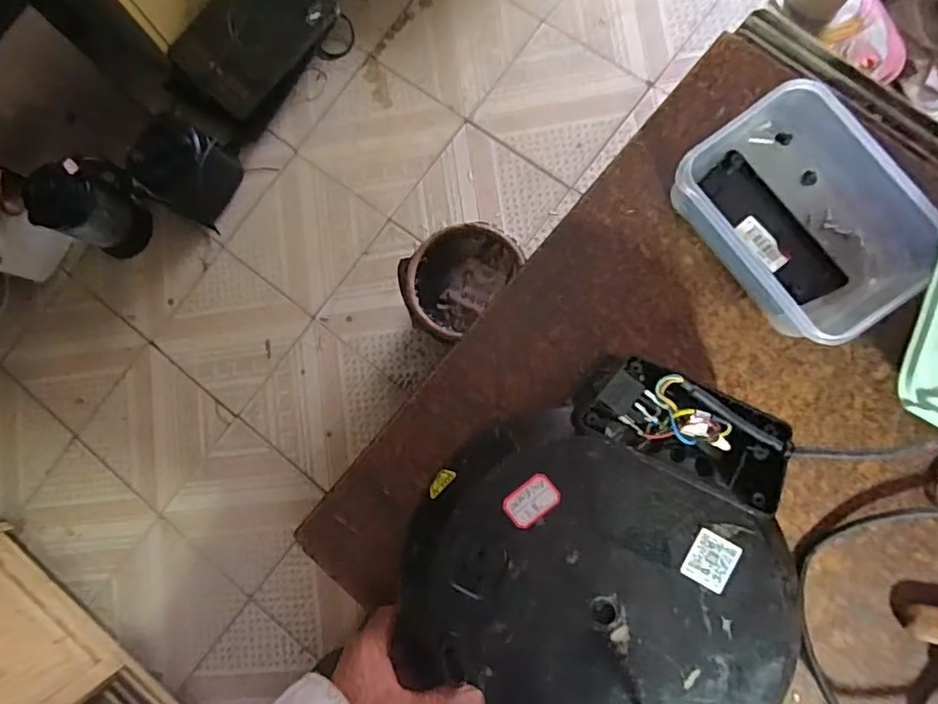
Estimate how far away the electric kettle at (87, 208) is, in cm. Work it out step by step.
Edges: (24, 177), (153, 229)
Real size ≈ 30.1 cm
Size in the image = sqrt((153 - 24)^2 + (229 - 177)^2) = 139 px
Focal length ≈ 570 px
Distance from the camera = focal length * real size / size in the image = 570 * 30.1 / 139 = 123.4 cm
